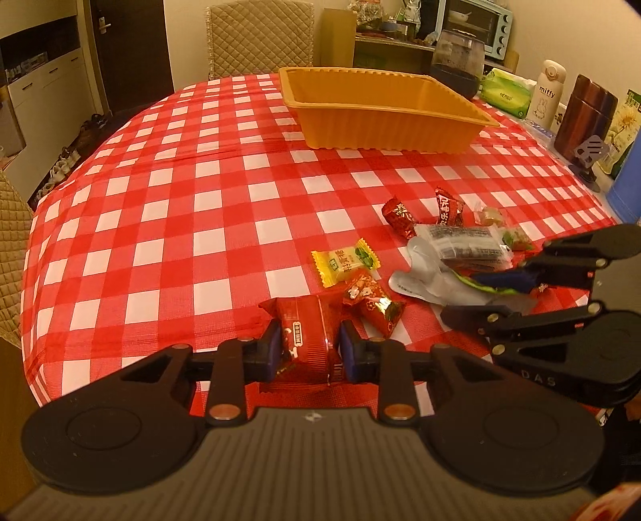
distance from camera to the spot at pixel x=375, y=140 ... 33.5 cm
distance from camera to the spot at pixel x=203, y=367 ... 8.9 cm
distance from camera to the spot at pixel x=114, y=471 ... 3.4 cm
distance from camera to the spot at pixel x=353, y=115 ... 29.7 cm
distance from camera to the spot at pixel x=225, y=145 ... 34.8 cm
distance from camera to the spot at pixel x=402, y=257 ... 23.8 cm
